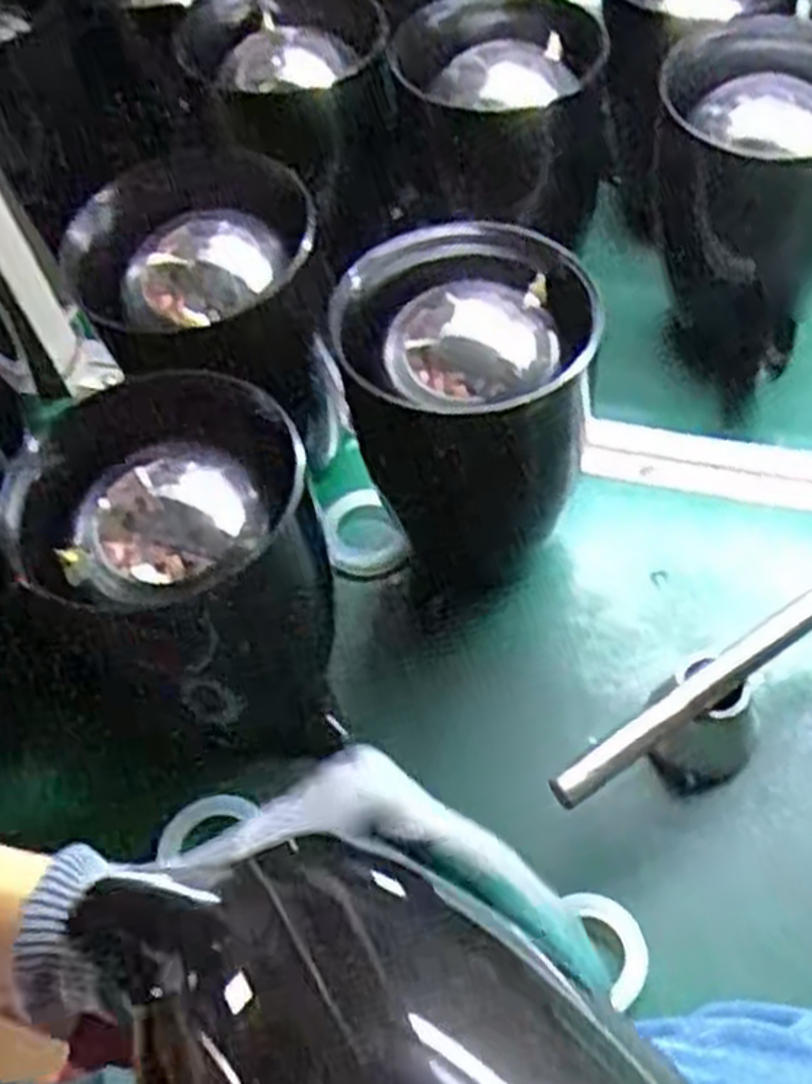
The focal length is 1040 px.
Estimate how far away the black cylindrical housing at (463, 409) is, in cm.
56.5
